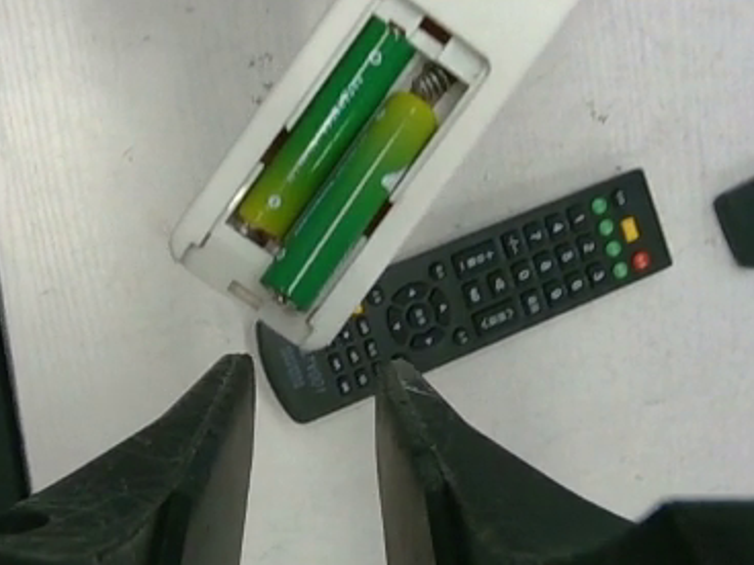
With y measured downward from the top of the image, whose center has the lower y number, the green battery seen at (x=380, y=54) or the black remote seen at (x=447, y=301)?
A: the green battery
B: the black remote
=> A: the green battery
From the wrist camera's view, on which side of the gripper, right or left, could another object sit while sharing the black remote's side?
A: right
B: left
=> A: right
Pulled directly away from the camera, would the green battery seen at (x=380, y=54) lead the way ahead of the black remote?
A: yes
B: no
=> B: no
